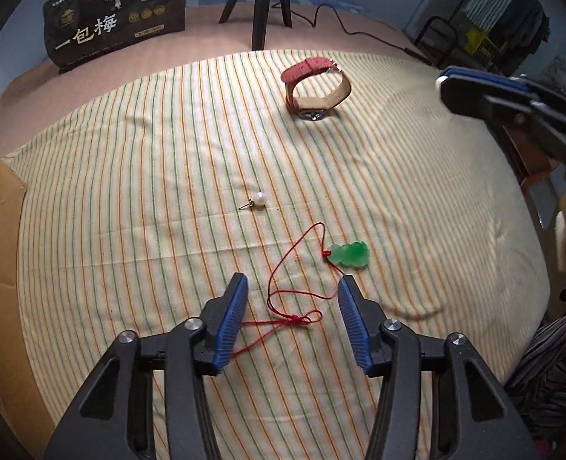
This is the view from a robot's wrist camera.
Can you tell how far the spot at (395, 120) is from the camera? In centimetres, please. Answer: 21.1 centimeters.
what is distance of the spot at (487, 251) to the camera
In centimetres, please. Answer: 18.2 centimeters.
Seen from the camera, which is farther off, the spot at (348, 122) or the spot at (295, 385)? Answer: The spot at (348, 122).
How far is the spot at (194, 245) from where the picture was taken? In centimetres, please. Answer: 13.6 centimeters.
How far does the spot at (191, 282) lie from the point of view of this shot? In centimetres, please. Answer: 12.8 centimeters.
